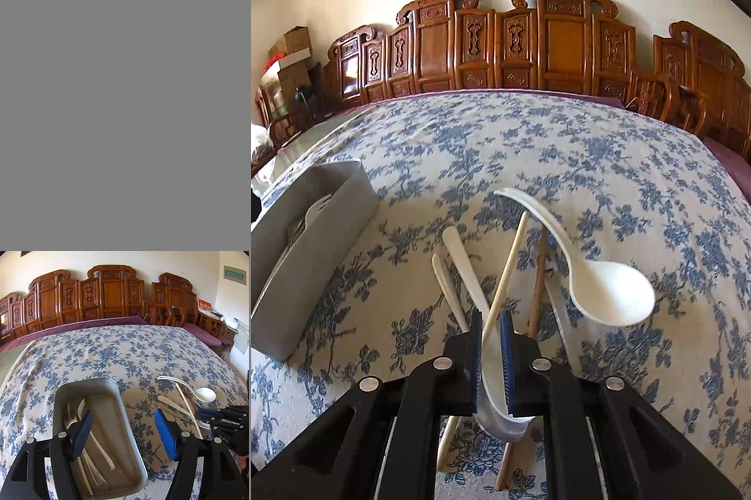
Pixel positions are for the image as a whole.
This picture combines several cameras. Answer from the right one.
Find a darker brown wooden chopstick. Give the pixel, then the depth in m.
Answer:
(539, 284), 0.166 m

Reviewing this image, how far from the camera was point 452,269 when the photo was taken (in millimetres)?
177

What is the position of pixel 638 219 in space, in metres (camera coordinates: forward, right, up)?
(0.207, 0.137, 0.031)

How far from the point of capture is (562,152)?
291 millimetres

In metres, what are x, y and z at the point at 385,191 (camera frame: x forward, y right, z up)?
(0.251, -0.136, 0.070)

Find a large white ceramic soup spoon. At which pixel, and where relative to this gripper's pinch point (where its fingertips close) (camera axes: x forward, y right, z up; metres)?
(607, 293), offset (0.020, 0.077, 0.014)

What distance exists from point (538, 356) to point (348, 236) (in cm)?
19.7

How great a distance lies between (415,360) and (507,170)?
0.712 feet

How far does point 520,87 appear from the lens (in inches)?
39.43

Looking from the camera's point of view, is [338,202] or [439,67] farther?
[439,67]

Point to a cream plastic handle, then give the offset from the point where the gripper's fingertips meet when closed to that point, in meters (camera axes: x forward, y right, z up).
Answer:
[460,258], offset (0.050, -0.025, 0.036)

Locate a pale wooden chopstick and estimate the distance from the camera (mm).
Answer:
[510, 254], 179 mm

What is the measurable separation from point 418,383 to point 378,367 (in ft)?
0.298

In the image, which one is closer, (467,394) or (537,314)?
(467,394)

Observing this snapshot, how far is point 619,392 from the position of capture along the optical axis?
0.061 m

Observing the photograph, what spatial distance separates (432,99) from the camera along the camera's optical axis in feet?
1.752

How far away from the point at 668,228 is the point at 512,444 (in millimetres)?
235

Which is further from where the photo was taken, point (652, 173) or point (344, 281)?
point (652, 173)

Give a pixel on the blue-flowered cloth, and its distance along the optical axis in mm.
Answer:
(568, 135), 331 mm

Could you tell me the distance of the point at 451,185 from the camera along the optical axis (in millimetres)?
247

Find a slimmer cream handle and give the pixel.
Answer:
(441, 277)

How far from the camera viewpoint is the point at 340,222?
17.7 centimetres

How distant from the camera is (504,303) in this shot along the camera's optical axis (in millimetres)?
157
